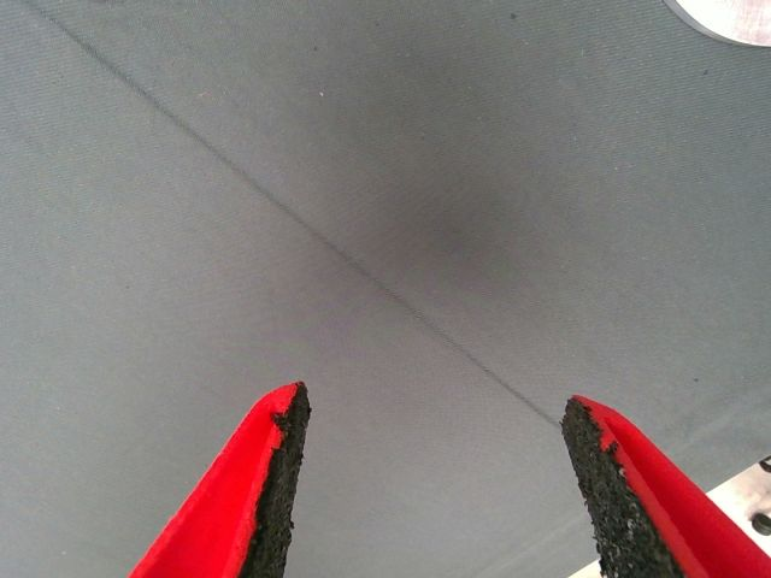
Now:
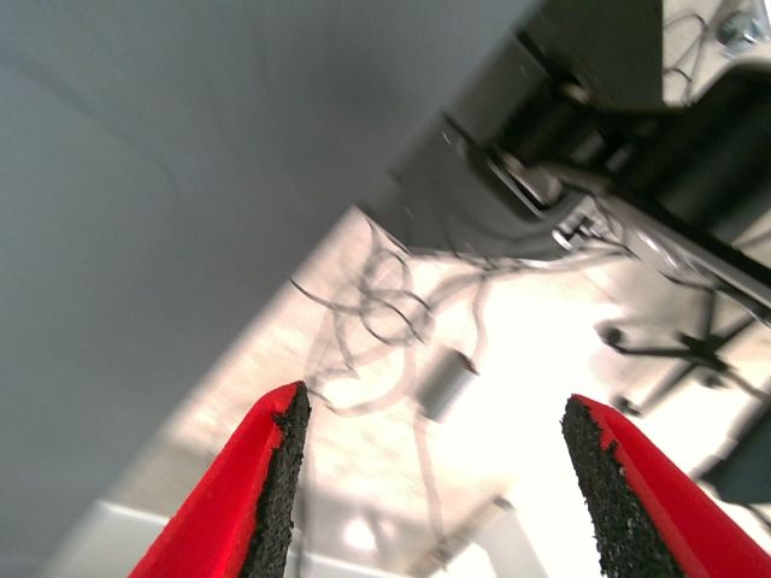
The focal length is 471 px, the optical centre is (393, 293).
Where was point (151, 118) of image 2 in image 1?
hidden
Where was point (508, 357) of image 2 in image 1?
hidden
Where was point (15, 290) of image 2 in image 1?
[496, 533]
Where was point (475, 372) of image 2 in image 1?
hidden
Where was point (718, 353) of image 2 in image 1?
out of view
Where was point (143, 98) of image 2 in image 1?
hidden
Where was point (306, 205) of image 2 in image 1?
hidden
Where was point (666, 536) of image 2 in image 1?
on the gripper
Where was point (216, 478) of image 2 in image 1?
on the gripper
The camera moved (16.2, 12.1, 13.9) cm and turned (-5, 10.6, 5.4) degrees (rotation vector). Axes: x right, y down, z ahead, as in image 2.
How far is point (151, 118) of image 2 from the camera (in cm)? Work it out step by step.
Match in image 1: hidden, so can't triangulate
Depth by eye ≈ 15.5 cm
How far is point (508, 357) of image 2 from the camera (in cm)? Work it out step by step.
Match in image 1: hidden, so can't triangulate
Depth by eye ≈ 154.8 cm
